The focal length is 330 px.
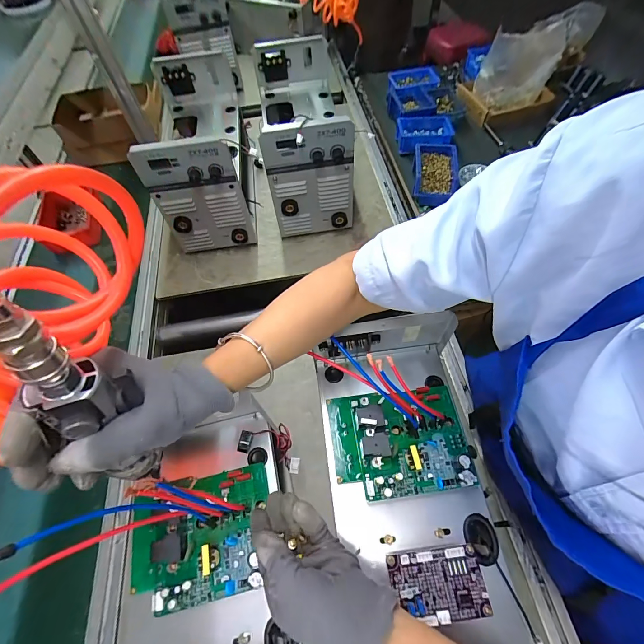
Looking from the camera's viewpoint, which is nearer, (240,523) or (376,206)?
(240,523)

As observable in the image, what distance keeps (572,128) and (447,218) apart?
0.09 m

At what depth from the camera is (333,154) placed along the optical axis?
661 millimetres

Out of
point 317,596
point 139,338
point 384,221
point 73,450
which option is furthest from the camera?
point 384,221

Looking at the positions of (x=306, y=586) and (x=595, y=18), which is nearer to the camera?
(x=306, y=586)

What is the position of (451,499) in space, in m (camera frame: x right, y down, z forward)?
(0.165, 0.226, 0.425)

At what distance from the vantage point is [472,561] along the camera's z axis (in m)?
0.35

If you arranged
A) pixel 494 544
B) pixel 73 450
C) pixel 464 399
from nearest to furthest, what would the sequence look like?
pixel 73 450 < pixel 494 544 < pixel 464 399

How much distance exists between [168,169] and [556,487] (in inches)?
29.18

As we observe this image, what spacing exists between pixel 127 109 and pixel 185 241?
1.426ft

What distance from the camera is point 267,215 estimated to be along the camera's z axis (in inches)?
34.98

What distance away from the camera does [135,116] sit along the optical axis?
0.90 m

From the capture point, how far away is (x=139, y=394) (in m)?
0.23

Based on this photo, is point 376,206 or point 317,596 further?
point 376,206

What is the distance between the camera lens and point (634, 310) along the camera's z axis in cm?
17.8

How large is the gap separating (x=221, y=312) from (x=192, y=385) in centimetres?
68.5

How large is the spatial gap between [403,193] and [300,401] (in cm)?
63.9

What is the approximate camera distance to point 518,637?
335 millimetres

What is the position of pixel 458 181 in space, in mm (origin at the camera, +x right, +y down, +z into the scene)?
(332, -342, 814)

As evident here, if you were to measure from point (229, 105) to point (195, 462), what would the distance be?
2.879 ft

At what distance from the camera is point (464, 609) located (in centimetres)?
32.9

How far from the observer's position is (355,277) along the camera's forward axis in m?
0.34

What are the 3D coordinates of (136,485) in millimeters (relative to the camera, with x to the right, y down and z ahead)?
(-158, 138, 284)
